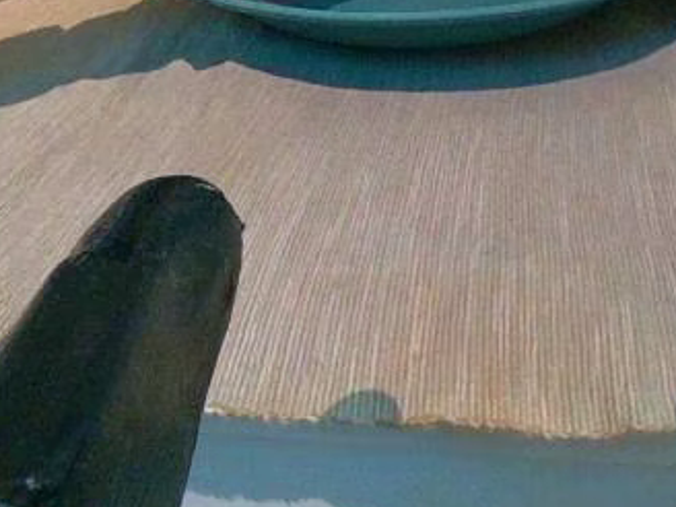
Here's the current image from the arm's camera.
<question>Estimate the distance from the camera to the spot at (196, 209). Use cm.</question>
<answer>approximately 9.5 cm</answer>
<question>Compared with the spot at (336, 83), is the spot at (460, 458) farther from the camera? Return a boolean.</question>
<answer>false</answer>
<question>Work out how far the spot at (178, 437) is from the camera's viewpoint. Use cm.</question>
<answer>approximately 8.6 cm</answer>
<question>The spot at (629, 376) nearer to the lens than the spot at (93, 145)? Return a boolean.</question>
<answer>true</answer>
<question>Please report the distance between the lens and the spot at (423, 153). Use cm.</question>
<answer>approximately 22.9 cm</answer>
